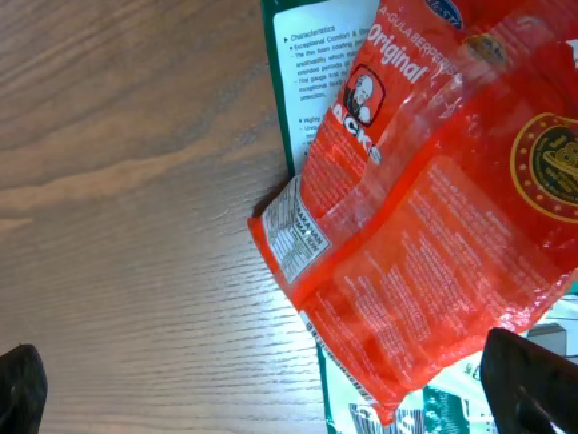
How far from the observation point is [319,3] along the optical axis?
0.182 m

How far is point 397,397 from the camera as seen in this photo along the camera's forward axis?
0.488ft

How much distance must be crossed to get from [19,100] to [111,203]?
0.271 feet

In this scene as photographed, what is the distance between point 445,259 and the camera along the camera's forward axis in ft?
0.412

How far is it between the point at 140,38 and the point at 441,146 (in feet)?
0.541

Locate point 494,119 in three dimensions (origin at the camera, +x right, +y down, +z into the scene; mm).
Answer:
(53, -25, 116)

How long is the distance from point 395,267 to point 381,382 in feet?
0.141

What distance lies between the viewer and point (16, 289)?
293mm

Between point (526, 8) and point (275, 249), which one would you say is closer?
point (526, 8)

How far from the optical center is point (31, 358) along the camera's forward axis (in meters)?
0.080

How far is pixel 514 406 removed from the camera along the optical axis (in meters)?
0.083

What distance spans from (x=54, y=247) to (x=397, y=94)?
241mm

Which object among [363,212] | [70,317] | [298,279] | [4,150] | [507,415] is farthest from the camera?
[70,317]

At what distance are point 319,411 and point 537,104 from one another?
0.208 metres

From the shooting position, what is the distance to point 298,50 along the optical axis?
0.623 ft

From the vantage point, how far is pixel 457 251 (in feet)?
0.402

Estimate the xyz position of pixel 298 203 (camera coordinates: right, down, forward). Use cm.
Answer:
(0.3, -0.5, 16.5)

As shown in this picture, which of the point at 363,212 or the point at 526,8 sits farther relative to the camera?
the point at 363,212

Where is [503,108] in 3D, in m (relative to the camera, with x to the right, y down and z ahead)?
(0.055, -0.028, 0.115)

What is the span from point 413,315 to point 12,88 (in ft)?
0.824

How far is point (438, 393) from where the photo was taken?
0.217 meters

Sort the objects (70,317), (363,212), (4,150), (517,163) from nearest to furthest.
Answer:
(517,163) → (363,212) → (4,150) → (70,317)
